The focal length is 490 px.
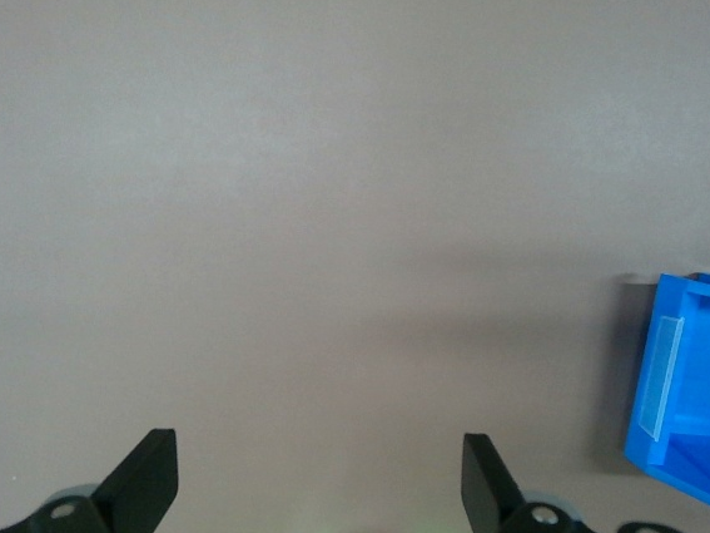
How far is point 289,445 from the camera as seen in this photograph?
66.8cm

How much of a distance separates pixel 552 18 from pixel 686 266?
1.140 ft

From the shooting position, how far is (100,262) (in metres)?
0.637

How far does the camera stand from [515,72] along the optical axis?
1.916ft

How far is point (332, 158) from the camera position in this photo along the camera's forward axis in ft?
1.992

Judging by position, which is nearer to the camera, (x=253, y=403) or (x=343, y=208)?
(x=343, y=208)

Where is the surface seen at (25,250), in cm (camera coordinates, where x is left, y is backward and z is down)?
(43.9, -63.8, -2.2)

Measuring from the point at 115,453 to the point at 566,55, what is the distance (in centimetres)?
79.2

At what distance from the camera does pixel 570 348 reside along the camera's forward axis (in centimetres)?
63.2

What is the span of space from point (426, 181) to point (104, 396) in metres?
0.528

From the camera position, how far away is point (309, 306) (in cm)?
63.7

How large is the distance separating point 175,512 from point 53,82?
605 millimetres

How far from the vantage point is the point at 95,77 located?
0.602 metres

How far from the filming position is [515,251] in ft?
2.022

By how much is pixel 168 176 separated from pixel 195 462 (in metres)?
0.397

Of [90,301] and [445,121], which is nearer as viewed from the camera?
[445,121]

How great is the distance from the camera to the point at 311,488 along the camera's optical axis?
677mm

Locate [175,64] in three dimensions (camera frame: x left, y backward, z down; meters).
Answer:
(0.220, -0.597, -0.247)

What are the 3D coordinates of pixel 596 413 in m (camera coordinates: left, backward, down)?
(-0.324, -0.645, 0.197)

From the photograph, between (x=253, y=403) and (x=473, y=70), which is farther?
(x=253, y=403)

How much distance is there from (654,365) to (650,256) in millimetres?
136
